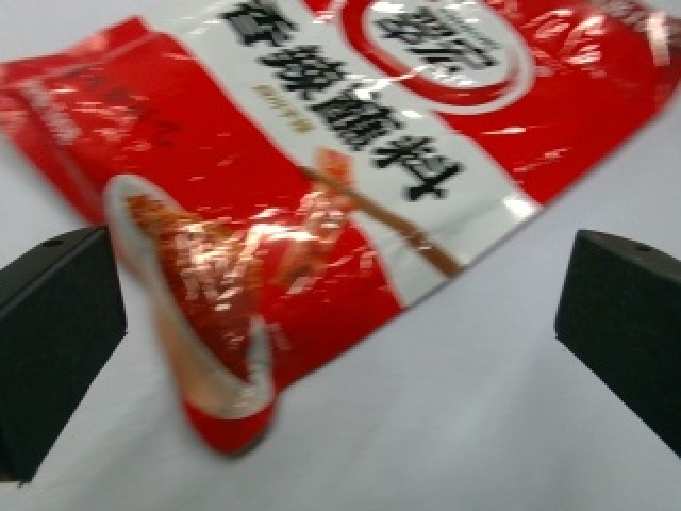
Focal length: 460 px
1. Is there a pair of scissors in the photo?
No, there are no scissors in the photo.
2. What depth would a depth sensor at the camera report for point column 377, row 77, in centimeters? No need to be exact.
17
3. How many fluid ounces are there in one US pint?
There are 16 US fluid ounces in one US pint.
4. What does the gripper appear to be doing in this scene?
It seems to be moving in to pick up a shiny packet lying on a pale surface.
5. What is the Euclidean distance between the packet at pixel column 284, row 224 and point column 96, row 71, in centimeters? No need to be exact.
9
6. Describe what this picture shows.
A glossy red and white food packet with Chinese characters lies on a plain pale surface between two black gripper jaws.
7. How far is point column 401, row 426 to point column 379, row 250, in centimeters? No need to be exact.
5
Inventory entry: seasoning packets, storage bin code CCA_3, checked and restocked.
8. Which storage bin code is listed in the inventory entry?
CCA_3
9. Camera distance of the packet at pixel column 284, row 224, in centimeters? No need to be exact.
13
